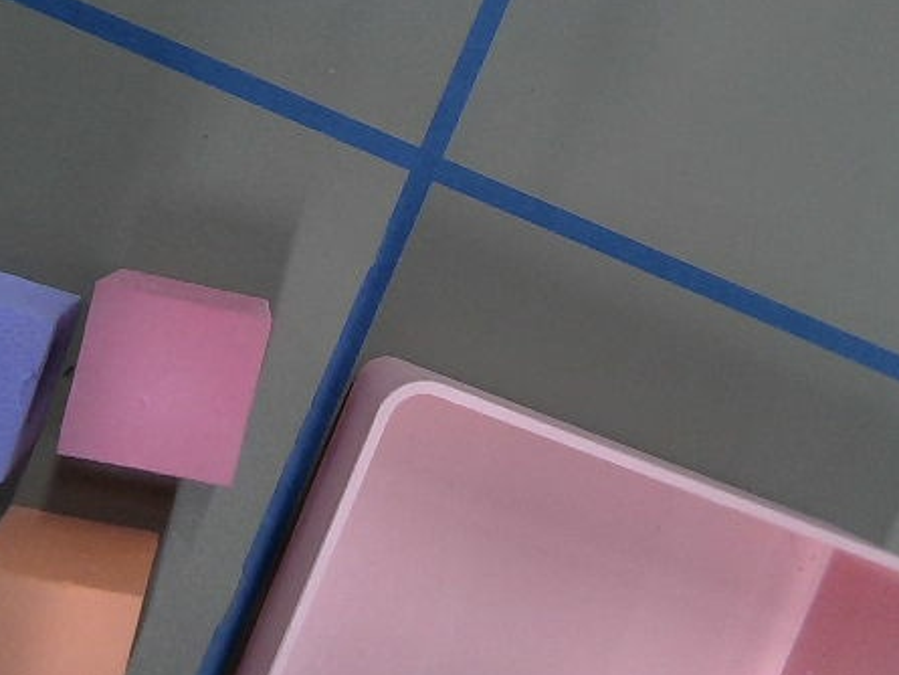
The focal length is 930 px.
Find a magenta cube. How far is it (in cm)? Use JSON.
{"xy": [172, 348], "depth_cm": 31.1}
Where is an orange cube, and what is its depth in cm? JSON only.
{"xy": [47, 615], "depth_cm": 31.4}
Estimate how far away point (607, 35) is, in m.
0.38
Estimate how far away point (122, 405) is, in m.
0.31
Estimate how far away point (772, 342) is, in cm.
39.3
